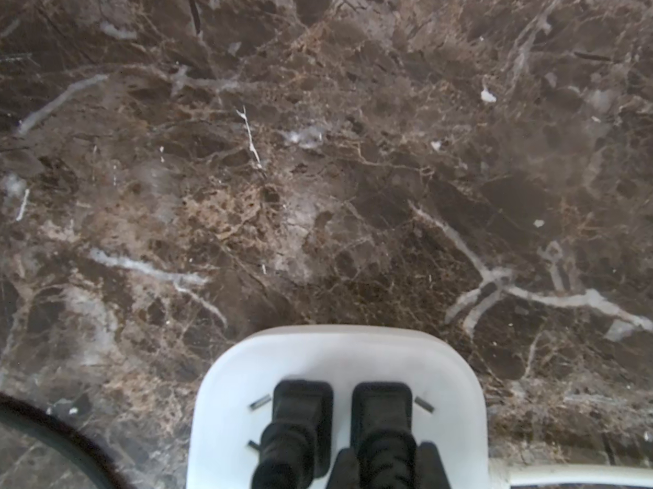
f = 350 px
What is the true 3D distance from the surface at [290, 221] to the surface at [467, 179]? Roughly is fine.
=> 77 millimeters
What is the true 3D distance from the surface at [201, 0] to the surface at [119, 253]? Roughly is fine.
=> 106 millimeters
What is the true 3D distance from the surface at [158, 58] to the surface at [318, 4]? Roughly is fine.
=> 71 millimeters
